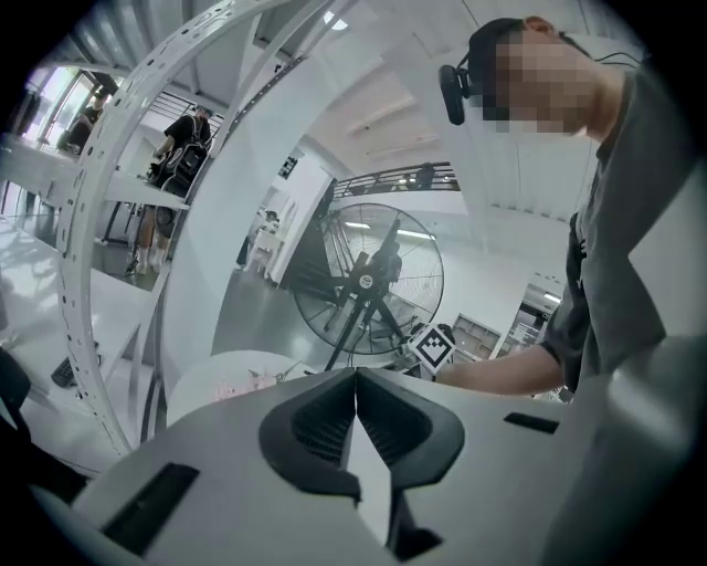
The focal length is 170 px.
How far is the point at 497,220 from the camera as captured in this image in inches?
80.40

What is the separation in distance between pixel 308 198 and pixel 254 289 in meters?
1.871

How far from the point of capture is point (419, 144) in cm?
363.3

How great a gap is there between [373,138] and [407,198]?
3101mm

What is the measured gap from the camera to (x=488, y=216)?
209.7 centimetres

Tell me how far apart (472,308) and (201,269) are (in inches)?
143.94

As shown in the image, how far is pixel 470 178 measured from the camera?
1569mm

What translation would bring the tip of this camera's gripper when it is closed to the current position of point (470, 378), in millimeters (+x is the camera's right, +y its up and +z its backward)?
(216, -130, -145)

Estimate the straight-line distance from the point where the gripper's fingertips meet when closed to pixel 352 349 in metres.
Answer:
0.878

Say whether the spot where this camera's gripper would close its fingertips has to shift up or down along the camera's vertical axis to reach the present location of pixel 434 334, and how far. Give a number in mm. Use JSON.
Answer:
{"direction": "down", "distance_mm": 40}

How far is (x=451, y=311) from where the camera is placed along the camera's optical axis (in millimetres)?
2989

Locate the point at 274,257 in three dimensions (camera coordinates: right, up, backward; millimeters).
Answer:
(-1416, 470, -2819)

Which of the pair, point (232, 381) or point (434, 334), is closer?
point (434, 334)

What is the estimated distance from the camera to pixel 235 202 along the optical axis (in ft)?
1.564

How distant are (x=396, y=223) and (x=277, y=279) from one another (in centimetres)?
232.6

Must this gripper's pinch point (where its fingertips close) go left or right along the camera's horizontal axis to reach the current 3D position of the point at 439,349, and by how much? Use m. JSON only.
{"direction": "right", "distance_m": 0.144}

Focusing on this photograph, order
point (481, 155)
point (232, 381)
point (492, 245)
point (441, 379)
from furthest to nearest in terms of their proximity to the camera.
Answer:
point (492, 245), point (481, 155), point (232, 381), point (441, 379)

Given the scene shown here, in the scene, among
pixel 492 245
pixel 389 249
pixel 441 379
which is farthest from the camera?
pixel 492 245

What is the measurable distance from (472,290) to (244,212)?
3.595 m

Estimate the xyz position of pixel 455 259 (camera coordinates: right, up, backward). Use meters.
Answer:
(2.161, 0.503, -3.171)

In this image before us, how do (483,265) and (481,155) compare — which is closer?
(481,155)

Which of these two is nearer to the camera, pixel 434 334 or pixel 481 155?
pixel 434 334

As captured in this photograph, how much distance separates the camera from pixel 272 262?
9.221 ft

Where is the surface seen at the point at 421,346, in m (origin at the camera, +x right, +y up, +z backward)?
(0.119, -0.111, -0.269)

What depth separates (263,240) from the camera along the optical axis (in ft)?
8.634

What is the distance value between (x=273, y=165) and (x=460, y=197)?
2.988m

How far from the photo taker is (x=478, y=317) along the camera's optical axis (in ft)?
8.676
